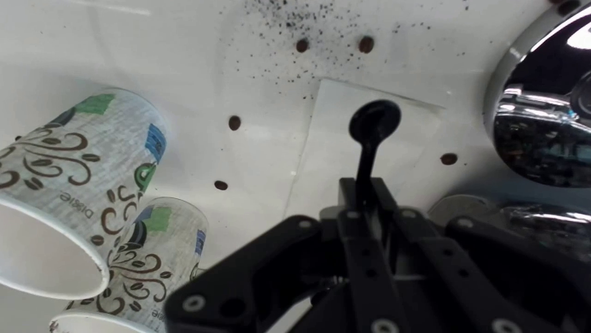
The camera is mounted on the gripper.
Question: Please tell me whether the dark-looking spoon at (x=376, y=120) or the white paper sheet at (x=332, y=138) is farther from the camera.
Answer: The white paper sheet

Question: Please tell me whether the spot at (x=151, y=48) or the spot at (x=167, y=152) is farther from the camera.
Answer: The spot at (x=167, y=152)

Question: Please tell me whether the spot at (x=322, y=236) or the spot at (x=319, y=125) is farther from the camera.
Answer: The spot at (x=319, y=125)

Question: Please tell me whether the spot at (x=406, y=108) or the spot at (x=361, y=243) is farther from the camera.
Answer: The spot at (x=406, y=108)

Question: So how far away from us is the spot at (x=73, y=280) in this picture (m)?
Answer: Roughly 0.193 m

